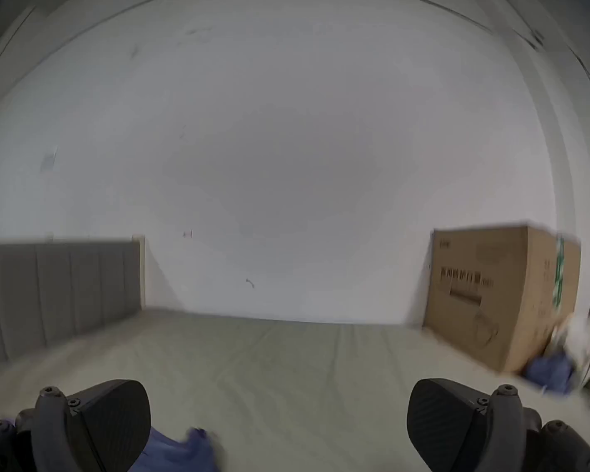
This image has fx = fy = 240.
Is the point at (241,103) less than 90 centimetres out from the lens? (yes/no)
No
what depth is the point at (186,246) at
About 109.8 centimetres
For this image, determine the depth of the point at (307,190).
About 112.4 centimetres
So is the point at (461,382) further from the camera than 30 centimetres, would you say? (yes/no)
Yes
